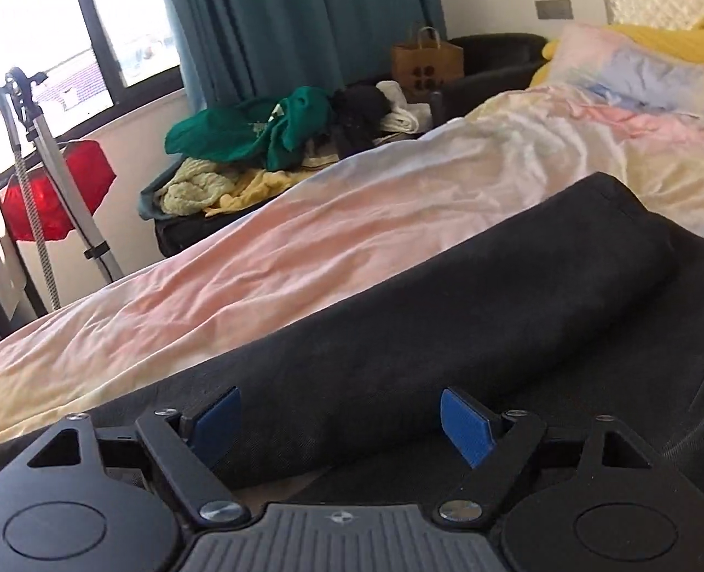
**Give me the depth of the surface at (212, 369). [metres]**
About 0.267 m

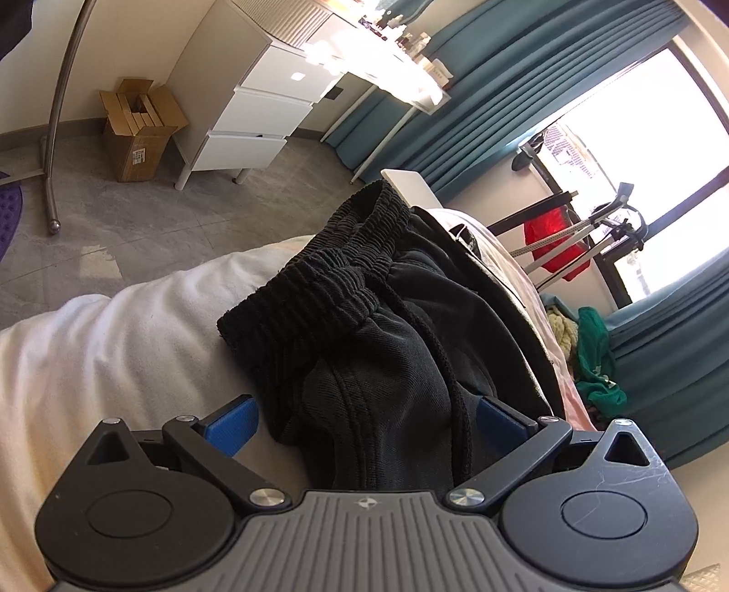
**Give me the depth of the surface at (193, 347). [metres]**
About 0.192 m

